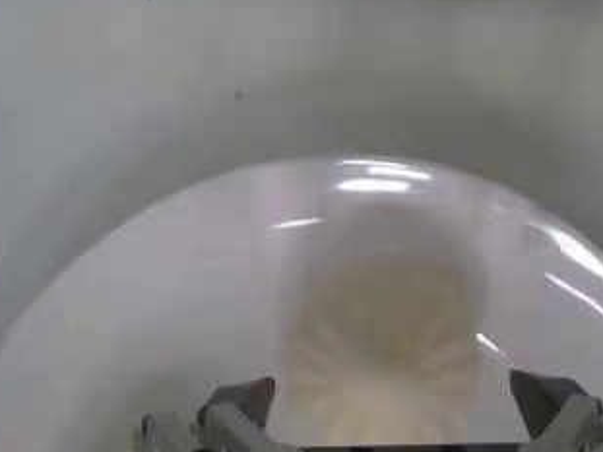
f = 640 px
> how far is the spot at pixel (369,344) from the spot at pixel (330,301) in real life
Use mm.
25 mm.
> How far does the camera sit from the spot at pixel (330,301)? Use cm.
27.3 cm.
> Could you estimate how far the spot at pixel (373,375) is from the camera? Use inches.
10.6 in.
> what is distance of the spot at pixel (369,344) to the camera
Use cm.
27.1 cm.
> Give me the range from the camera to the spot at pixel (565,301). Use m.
0.266 m.
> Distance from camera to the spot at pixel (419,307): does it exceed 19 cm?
Yep.
